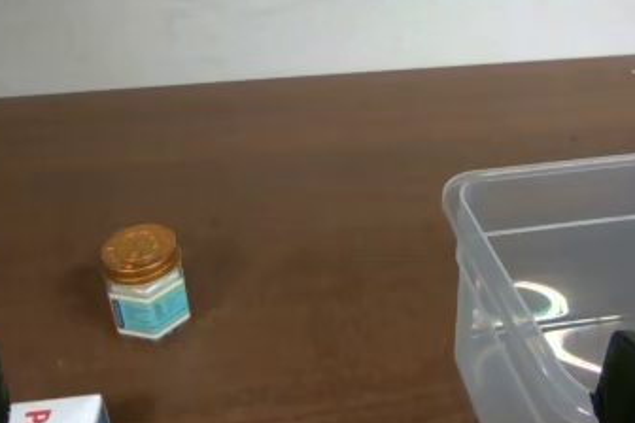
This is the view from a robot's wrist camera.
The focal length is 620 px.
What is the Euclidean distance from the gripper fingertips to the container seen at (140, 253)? 22.9 centimeters
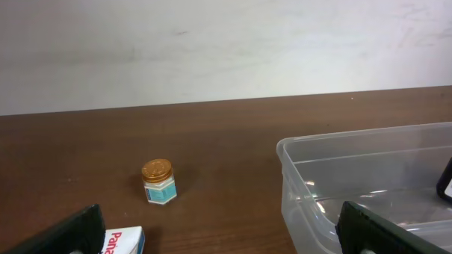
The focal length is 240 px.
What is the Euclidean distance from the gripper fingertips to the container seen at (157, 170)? 22.9 centimeters
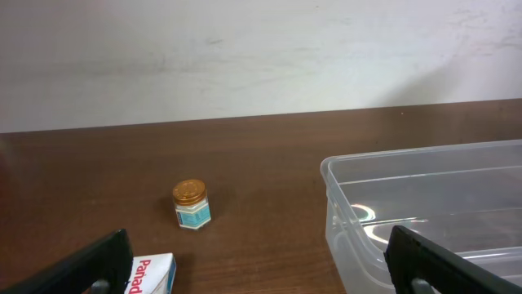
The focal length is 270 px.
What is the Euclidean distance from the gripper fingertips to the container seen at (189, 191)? 23.0 centimeters
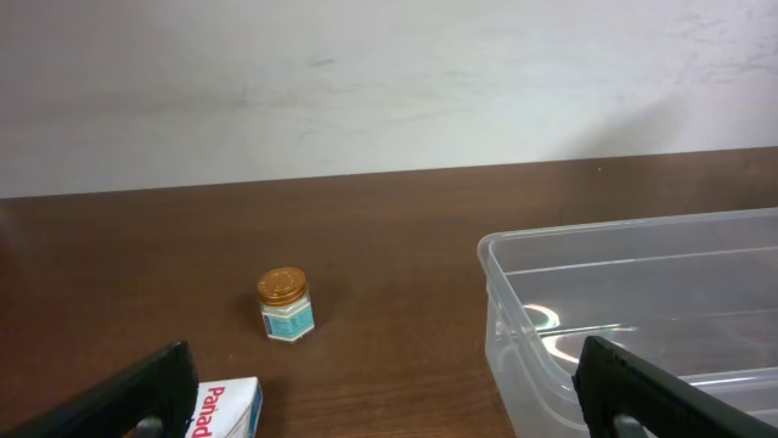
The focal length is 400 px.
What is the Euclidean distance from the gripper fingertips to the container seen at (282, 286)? 22.9 centimeters
